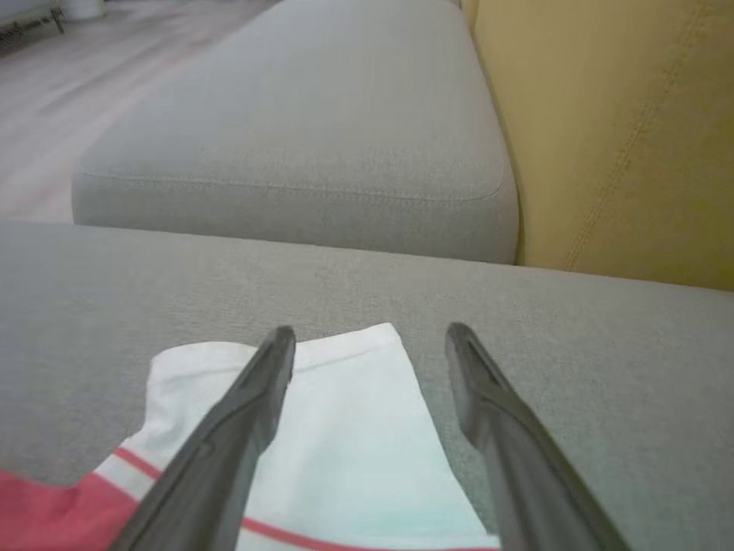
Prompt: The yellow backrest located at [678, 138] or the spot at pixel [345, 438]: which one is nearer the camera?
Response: spot at pixel [345, 438]

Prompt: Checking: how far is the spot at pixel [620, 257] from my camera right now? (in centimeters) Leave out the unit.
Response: 36.2

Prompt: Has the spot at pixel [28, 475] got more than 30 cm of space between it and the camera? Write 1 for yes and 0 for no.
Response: 0

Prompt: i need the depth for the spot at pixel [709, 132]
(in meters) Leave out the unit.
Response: 0.276

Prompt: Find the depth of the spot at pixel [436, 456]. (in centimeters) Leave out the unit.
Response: 15.8

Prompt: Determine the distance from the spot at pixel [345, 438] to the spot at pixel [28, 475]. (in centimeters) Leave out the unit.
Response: 13.8

